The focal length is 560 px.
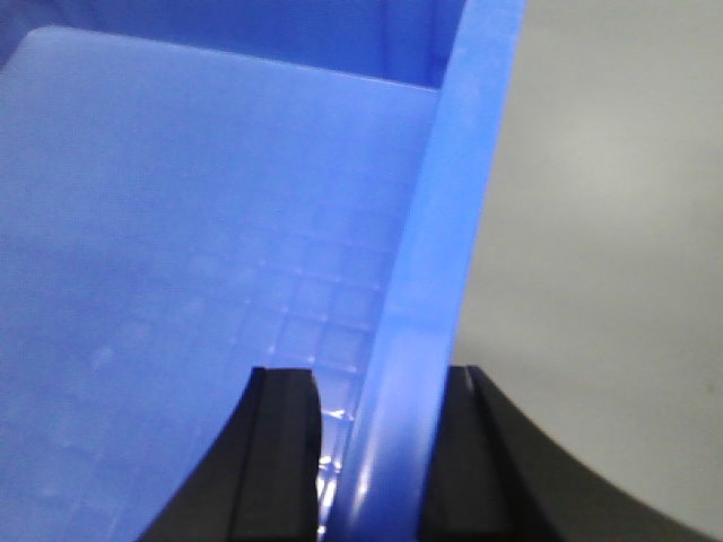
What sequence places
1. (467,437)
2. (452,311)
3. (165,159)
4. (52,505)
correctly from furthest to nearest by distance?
(165,159), (52,505), (452,311), (467,437)

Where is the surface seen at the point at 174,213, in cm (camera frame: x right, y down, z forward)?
(-9.8, -1.9, 28.9)

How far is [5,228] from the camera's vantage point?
0.252m

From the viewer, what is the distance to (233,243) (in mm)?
287

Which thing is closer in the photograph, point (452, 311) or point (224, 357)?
point (452, 311)

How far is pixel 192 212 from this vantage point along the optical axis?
0.289 meters

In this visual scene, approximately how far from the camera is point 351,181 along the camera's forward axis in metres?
0.305

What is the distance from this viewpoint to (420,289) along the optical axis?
0.380 ft

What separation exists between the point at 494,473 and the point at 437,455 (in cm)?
1.0

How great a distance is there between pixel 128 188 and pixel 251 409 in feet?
0.780

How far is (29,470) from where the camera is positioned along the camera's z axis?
252mm

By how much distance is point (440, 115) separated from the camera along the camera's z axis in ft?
0.480

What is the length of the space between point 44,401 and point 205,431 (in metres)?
0.079

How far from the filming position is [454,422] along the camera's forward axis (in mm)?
99

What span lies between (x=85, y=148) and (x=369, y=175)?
16.2 centimetres

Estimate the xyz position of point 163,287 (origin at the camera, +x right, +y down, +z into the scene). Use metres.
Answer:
(-0.099, 0.018, 0.277)

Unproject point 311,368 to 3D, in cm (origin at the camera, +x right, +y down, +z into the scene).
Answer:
(-2.5, 5.7, 27.2)

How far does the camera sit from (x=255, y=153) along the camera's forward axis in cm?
30.8

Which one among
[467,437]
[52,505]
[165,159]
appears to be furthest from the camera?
[165,159]

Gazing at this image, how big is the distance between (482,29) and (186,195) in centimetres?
18.6

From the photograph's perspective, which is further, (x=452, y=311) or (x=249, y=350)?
(x=249, y=350)

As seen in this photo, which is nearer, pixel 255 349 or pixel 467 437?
pixel 467 437

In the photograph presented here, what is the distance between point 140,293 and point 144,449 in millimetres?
74
